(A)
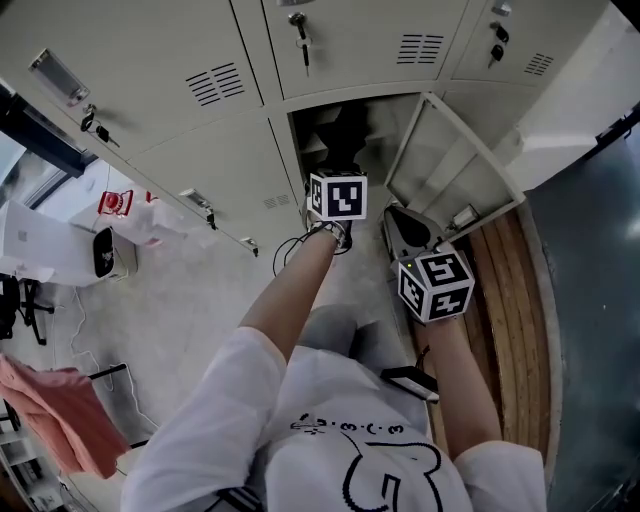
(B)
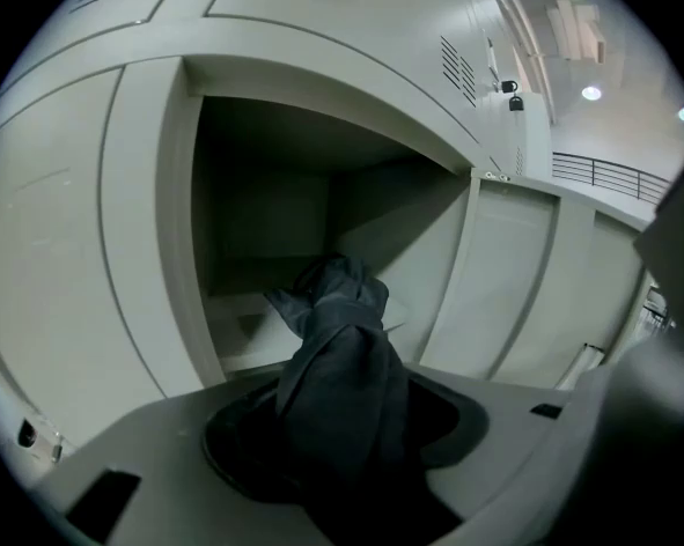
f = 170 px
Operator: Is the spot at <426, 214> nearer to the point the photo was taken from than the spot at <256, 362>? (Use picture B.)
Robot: no
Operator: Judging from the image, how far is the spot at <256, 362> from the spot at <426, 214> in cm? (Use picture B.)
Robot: 26.8
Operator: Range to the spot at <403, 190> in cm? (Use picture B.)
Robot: 25.5
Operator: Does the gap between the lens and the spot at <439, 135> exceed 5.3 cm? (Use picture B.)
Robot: yes
